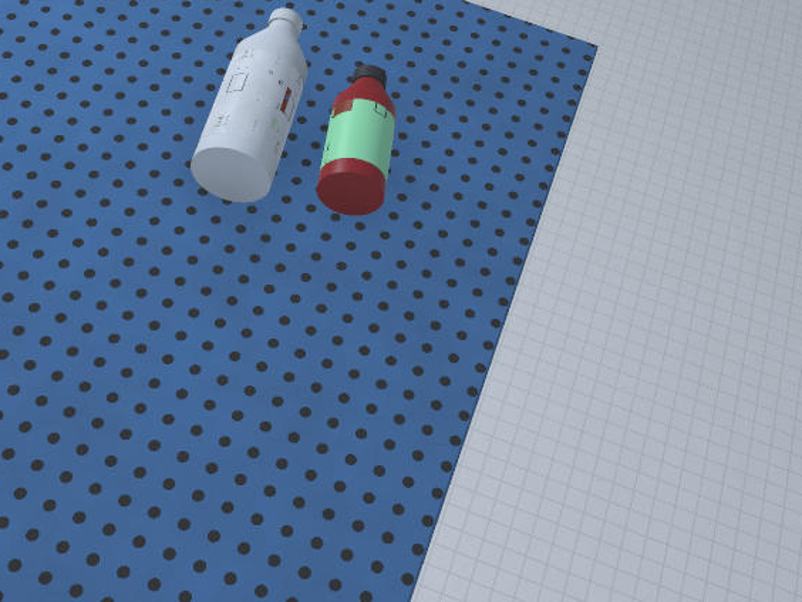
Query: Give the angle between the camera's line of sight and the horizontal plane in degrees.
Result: 56
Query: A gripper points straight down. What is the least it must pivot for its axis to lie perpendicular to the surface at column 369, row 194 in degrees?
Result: 90
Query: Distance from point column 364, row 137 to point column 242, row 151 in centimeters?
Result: 10.2
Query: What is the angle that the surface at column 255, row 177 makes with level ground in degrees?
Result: 90
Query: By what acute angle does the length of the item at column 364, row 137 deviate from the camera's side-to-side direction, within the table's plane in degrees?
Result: 84
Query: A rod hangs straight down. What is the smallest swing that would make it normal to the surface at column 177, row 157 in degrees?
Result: 0
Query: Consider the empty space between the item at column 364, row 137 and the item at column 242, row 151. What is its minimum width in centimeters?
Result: 2.9
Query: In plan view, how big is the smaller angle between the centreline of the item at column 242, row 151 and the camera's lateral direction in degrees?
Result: 80
